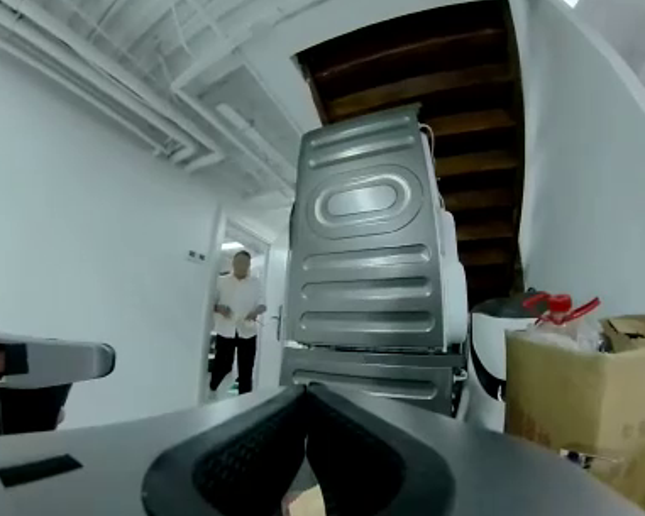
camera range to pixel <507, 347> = 2.4 feet
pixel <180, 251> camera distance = 6.4 feet
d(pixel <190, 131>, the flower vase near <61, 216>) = No flower vase visible
